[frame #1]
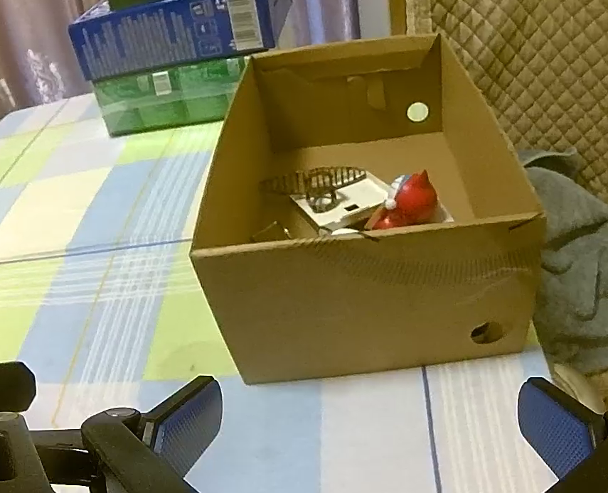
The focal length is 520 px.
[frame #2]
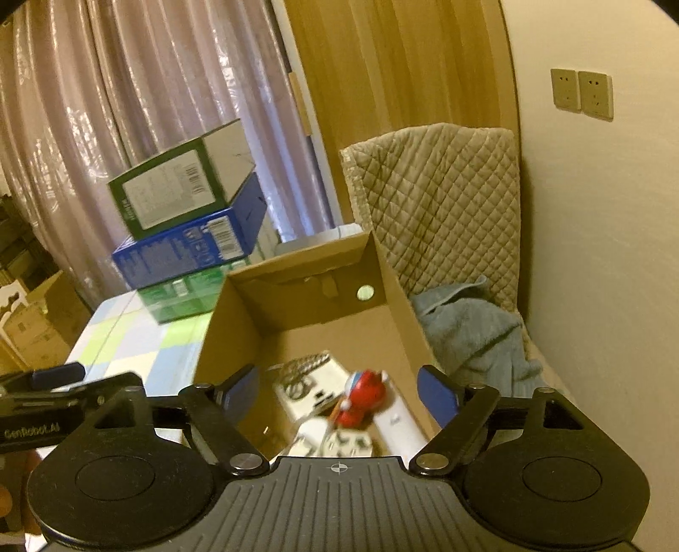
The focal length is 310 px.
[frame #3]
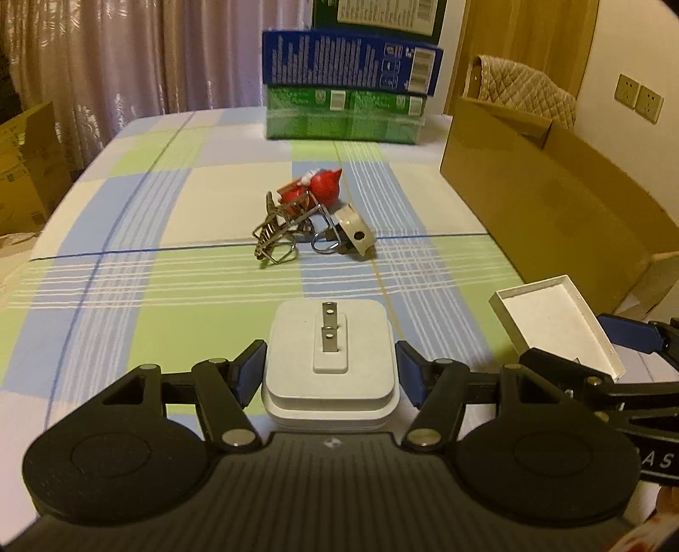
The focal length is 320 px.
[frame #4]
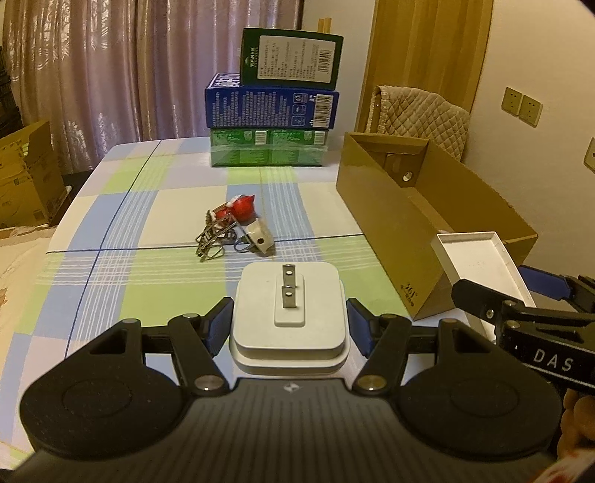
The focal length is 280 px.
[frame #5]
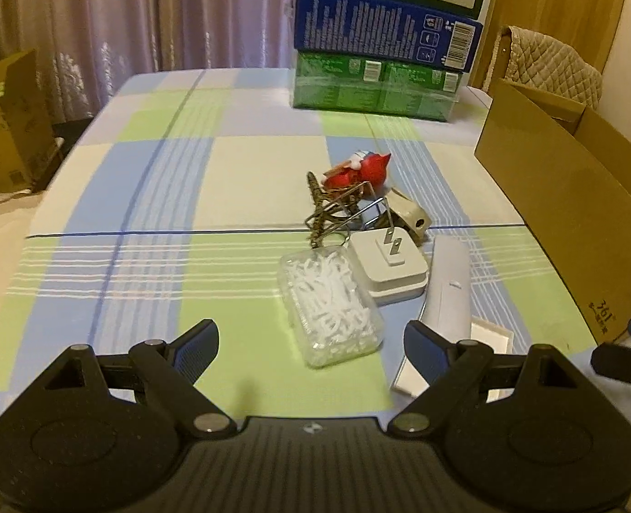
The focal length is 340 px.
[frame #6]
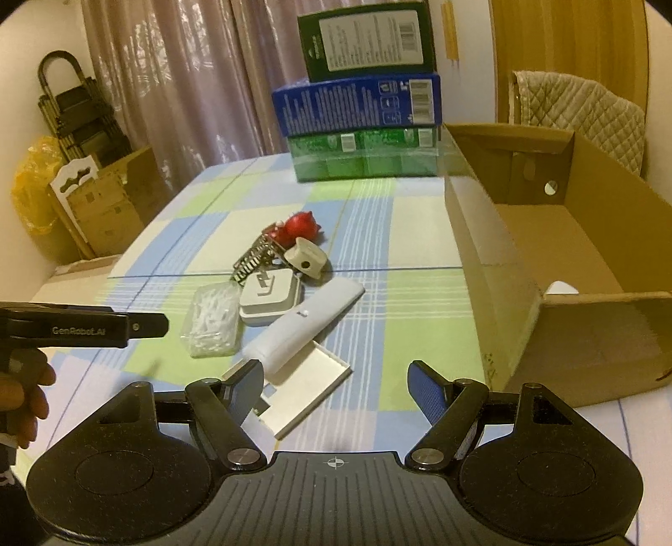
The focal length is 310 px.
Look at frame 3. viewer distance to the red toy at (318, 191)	33 cm
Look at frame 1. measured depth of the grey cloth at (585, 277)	74 cm
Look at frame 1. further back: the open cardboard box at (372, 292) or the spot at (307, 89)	the spot at (307, 89)
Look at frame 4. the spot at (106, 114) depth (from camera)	125 cm
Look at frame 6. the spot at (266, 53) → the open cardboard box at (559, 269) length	150 cm
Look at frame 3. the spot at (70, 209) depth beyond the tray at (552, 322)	16 cm
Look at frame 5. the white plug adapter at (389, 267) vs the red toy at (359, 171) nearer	the white plug adapter
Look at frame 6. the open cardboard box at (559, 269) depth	31 cm
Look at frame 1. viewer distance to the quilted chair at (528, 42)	77 cm
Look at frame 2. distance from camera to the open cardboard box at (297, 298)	46 cm
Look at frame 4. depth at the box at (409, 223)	33 cm
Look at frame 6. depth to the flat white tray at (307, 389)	26 cm
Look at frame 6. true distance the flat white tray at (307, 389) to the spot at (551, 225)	40 cm
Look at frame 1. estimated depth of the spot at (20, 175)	74 cm
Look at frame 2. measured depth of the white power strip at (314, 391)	38 cm
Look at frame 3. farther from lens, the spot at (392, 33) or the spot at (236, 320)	the spot at (392, 33)
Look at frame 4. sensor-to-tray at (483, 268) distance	18 cm
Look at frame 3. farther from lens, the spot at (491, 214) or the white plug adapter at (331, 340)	the spot at (491, 214)
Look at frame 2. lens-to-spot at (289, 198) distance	157 cm
